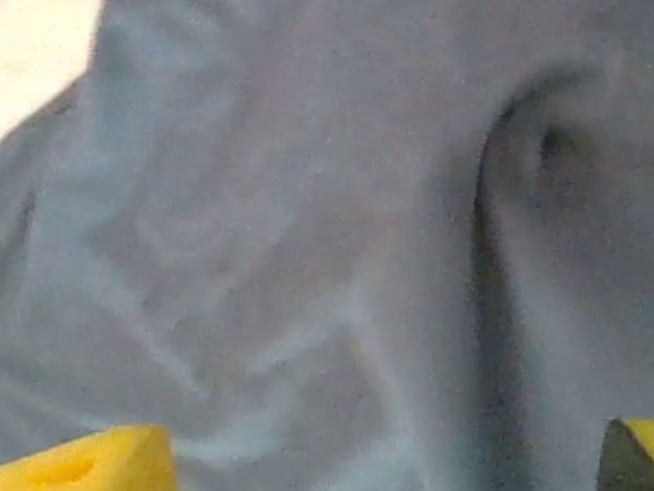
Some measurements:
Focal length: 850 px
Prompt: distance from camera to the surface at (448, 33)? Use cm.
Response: Approximately 24 cm

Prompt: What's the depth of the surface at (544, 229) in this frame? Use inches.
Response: Approximately 9 in

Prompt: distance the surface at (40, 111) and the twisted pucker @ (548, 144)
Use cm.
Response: Approximately 26 cm

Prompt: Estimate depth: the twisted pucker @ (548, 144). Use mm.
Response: Approximately 230 mm

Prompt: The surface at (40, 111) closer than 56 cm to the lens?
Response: Yes

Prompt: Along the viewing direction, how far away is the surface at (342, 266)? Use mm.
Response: Approximately 296 mm

